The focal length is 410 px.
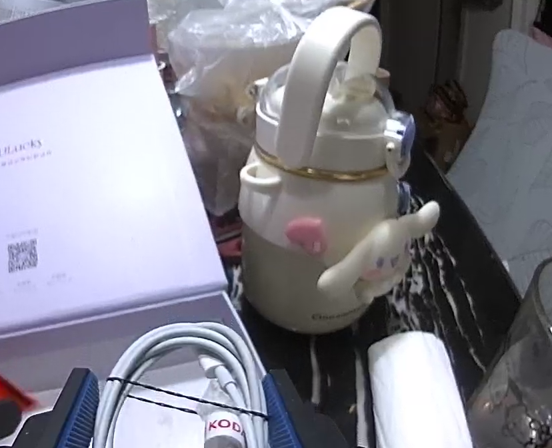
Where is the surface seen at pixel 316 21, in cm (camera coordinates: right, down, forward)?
(2.3, -9.5, 17.7)

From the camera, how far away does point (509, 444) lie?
0.523 feet

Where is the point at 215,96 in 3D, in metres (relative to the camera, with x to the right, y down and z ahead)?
(-0.043, -0.098, 0.304)

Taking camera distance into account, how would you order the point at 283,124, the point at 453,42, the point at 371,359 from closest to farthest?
1. the point at 283,124
2. the point at 371,359
3. the point at 453,42

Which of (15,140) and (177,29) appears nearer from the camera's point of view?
(15,140)

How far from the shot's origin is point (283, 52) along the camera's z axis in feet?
0.961

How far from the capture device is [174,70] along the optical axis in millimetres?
312

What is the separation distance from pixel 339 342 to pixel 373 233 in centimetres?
9.2

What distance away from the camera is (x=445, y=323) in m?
0.287

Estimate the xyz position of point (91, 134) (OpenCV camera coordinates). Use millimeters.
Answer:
(-123, -64, 257)

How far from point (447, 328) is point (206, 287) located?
0.610 feet

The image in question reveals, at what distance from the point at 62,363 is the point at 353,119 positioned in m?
0.205

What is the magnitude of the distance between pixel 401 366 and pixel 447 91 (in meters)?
2.336

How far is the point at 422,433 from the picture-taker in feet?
0.604

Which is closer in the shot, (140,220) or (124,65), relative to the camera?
(140,220)

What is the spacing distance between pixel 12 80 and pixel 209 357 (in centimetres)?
29.6

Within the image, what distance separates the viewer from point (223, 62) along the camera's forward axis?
287 millimetres

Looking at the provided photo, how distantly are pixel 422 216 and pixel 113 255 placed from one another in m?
0.179

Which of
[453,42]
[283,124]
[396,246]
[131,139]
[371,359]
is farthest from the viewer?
[453,42]

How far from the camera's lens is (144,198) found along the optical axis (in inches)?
9.37

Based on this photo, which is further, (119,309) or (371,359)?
(371,359)

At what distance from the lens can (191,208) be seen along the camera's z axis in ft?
0.791

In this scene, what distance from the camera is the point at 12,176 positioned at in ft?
0.746
